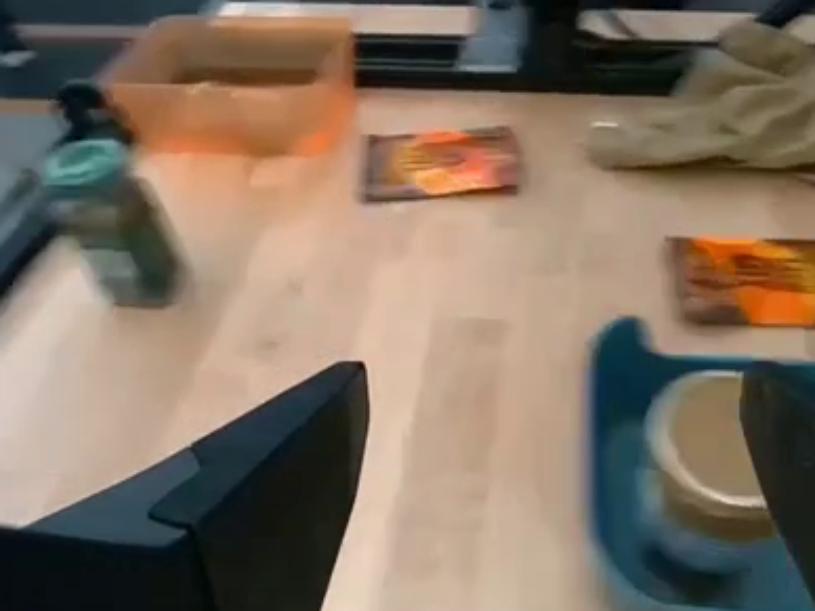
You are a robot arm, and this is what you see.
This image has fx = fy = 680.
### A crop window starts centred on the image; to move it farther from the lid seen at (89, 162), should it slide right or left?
Right

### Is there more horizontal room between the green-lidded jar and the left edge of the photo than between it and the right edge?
No

